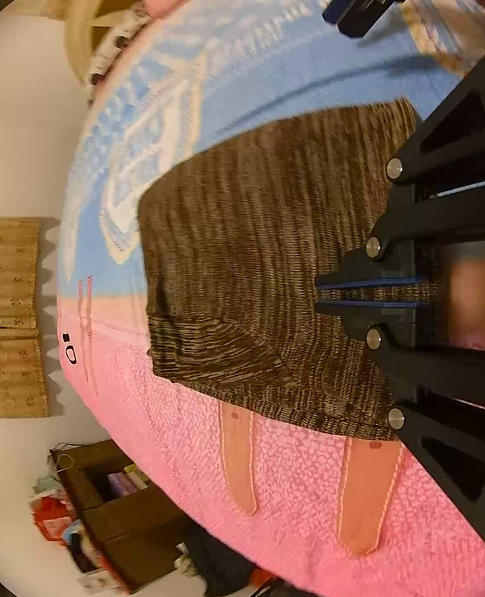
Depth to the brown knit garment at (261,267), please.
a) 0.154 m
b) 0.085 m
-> a
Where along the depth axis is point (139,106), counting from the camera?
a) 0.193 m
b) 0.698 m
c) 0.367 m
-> c
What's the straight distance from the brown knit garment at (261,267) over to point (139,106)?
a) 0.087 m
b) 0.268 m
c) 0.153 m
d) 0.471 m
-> d
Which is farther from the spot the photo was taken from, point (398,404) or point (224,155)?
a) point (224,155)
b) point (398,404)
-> a
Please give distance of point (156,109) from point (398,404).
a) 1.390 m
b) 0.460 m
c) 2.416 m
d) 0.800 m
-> b
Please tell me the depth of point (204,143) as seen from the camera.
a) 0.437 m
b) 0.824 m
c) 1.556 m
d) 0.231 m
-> d
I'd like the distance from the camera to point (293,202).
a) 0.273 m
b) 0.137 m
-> b
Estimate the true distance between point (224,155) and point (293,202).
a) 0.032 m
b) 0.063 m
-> b
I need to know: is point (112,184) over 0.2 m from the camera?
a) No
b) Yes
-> b
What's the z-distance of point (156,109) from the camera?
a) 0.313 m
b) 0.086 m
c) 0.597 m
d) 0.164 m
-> a
